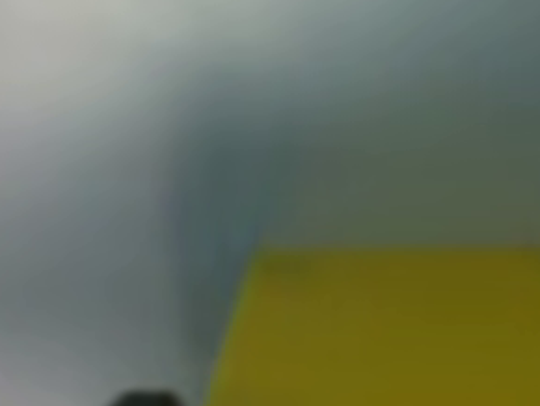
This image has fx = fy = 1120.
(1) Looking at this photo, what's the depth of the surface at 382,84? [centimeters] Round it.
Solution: The range from the camera to the surface at 382,84 is 13 centimetres.
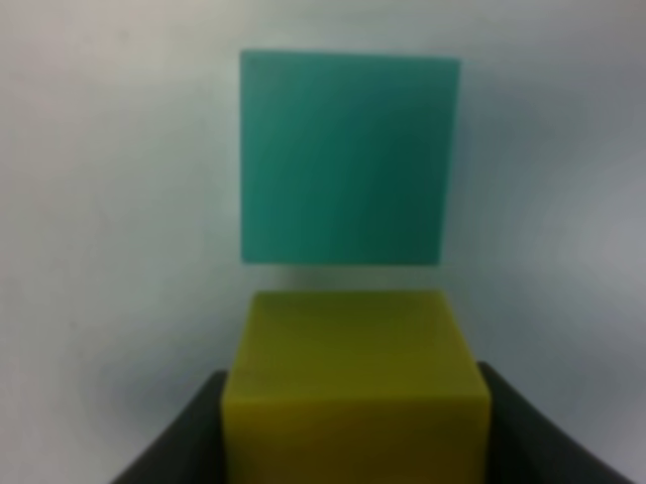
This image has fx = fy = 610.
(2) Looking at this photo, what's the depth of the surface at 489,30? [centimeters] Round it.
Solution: The range from the camera to the surface at 489,30 is 14 centimetres.
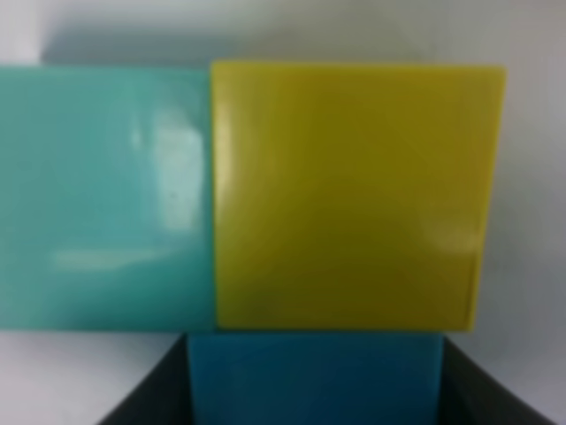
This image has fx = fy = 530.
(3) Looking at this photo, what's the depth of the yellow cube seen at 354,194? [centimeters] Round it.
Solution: The range from the camera to the yellow cube seen at 354,194 is 9 centimetres.
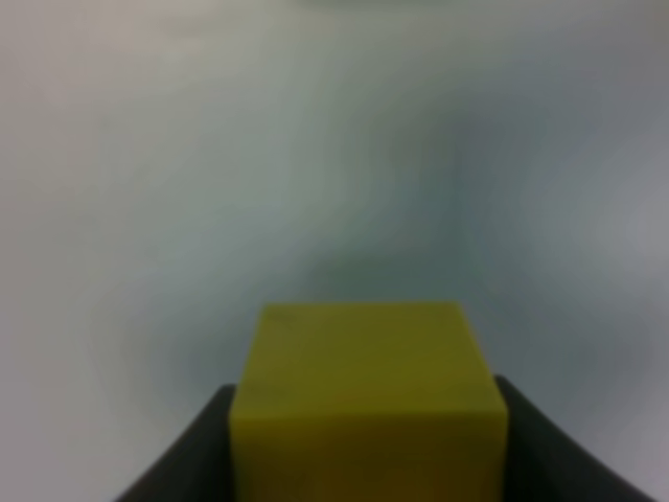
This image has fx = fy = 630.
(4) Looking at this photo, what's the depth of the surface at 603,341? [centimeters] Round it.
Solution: The range from the camera to the surface at 603,341 is 20 centimetres.
